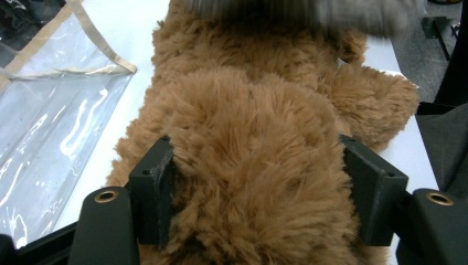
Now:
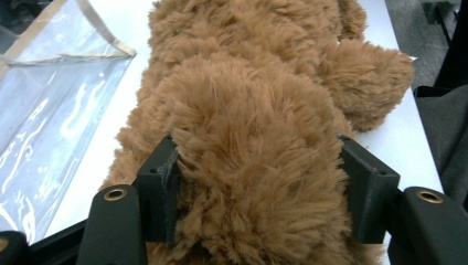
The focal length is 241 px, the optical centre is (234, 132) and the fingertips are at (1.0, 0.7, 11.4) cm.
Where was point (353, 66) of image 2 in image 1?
[352, 91]
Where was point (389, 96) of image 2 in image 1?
[389, 122]
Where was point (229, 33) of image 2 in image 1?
[230, 55]
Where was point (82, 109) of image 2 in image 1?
[81, 125]
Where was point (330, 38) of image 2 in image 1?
[330, 63]
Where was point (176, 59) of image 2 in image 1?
[177, 78]
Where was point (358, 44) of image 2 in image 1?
[357, 69]
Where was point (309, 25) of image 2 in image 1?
[309, 50]
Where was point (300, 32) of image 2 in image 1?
[301, 56]
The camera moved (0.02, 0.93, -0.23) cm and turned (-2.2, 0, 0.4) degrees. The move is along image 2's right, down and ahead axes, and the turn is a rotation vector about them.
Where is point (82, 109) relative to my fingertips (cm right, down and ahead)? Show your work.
Same point in image 1: (81, 125)
Lens distortion: small
Corrected for the turn = (81, 125) rotated by (2.2, 0, -0.4) degrees = (81, 117)
Shift in y = 117 - 109 = 8 px, too small to triangulate
Depth ≈ 27.3 cm
Right of the camera ≈ -17.4 cm
Down from the camera ≈ -2.6 cm
From the fingertips = (right, down, depth) - fingertips = (-17.4, -2.6, 27.3) - (1.0, 0.7, 11.4) = (-18.4, -3.3, 15.9) cm
If I closed now, would that point be between the fingertips? no
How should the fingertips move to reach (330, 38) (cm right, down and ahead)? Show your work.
Same point in image 1: (330, 63)
Lens distortion: small
Corrected for the turn = (330, 63) rotated by (2.2, 0, -0.4) degrees = (331, 52)
Shift in y = 52 - 38 = 14 px
Pixels from centre = 52 - 132 = -80 px
Depth = (focal length · move down - pixels from centre · move ahead) / shift = (241 · 0.93 - (-80) · (-0.23)) / 14 = (224.13 - 18.4) / 14 = 205.73 / 14 = 14.7 cm
Right of the camera = (x - centre x) · depth / focal length = (330 - 234) · 14.7 / 241 = 5.9 cm
Down from the camera = (y - centre y) · depth / focal length = (38 - 132) · 14.7 / 241 = -5.7 cm
From the fingertips = (right, down, depth) - fingertips = (5.9, -5.7, 14.7) - (1.0, 0.7, 11.4) = (4.9, -6.4, 3.3) cm
If I closed now, would that point be between the fingertips? no
